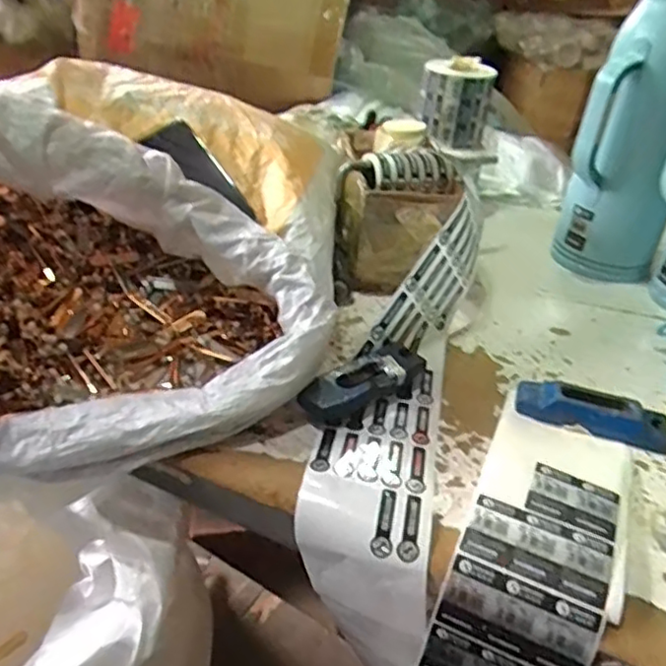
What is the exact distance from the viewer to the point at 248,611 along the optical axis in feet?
3.42

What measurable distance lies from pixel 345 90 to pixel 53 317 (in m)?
0.92

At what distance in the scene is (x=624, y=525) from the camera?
48.5cm

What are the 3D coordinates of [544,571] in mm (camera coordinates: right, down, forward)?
(145, 164, 440)

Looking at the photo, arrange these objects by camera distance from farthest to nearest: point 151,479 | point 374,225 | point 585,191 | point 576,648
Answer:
point 585,191 → point 374,225 → point 151,479 → point 576,648

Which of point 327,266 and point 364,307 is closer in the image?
point 327,266

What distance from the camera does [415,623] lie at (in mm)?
461

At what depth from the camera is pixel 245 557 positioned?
1.24 m

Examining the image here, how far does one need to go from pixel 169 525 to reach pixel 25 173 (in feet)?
1.13

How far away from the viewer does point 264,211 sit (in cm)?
69.3

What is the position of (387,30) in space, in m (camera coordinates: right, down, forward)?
(0.125, -0.693, 1.471)

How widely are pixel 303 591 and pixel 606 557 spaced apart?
864 mm

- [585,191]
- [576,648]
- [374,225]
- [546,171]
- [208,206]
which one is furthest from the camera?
[546,171]

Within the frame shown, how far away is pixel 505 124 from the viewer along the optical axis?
188.7 cm

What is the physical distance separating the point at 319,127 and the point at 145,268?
1.863 feet

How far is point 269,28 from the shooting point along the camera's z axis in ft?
4.25

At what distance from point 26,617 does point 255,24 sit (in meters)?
1.10

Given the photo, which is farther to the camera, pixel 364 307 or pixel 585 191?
pixel 585 191

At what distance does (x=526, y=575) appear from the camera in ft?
1.44

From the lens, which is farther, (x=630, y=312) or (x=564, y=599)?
(x=630, y=312)

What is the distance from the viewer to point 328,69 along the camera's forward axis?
1.34 m

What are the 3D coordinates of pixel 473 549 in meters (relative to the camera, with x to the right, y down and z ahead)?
(0.099, 0.152, 0.453)
